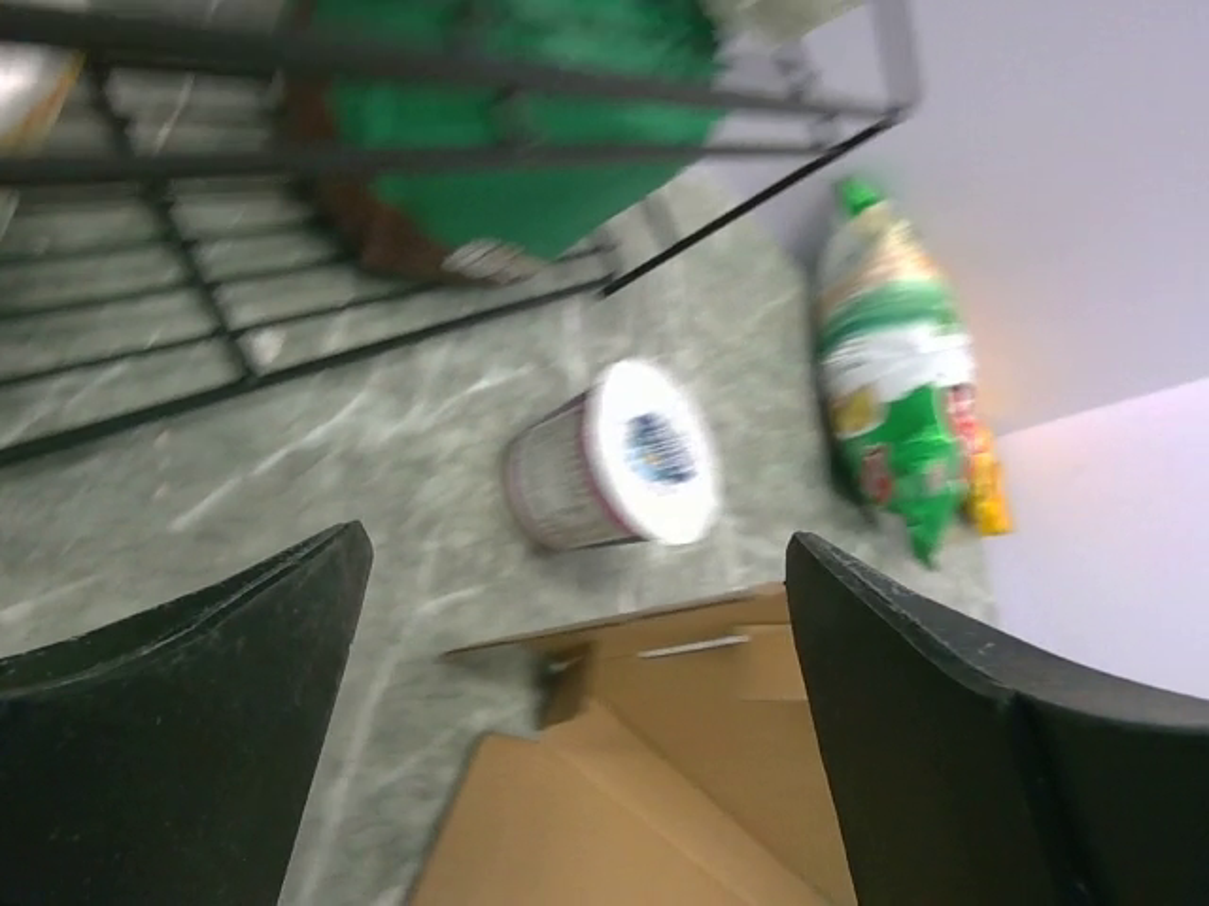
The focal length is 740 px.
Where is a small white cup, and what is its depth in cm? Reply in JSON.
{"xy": [614, 463], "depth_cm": 25.9}
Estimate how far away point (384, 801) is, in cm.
22.9
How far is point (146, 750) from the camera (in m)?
0.079
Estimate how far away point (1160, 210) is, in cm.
56.7
